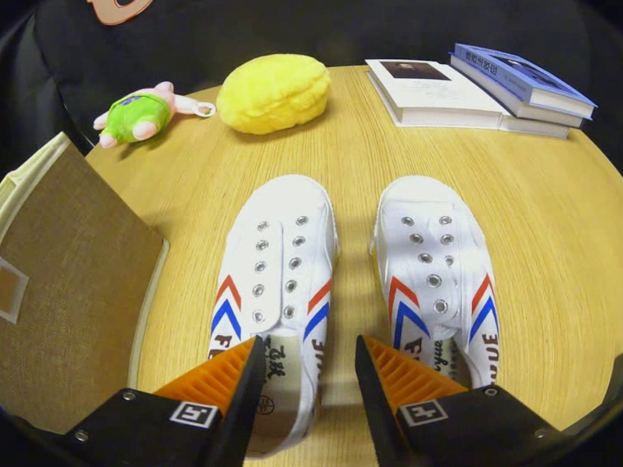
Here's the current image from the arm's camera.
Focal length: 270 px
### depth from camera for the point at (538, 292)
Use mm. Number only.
169

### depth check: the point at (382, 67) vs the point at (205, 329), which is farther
point at (382, 67)

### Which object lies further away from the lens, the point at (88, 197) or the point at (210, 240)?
point at (210, 240)

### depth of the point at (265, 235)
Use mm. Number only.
189

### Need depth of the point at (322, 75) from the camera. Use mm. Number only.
301

